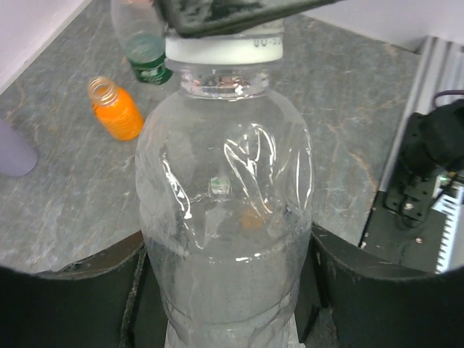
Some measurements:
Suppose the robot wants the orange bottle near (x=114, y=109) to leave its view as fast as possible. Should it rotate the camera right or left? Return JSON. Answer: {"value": "right"}
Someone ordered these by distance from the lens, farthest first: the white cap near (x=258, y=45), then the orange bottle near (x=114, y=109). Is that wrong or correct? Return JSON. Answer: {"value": "wrong"}
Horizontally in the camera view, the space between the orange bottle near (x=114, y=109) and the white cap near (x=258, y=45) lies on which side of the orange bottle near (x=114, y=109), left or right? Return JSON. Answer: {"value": "right"}
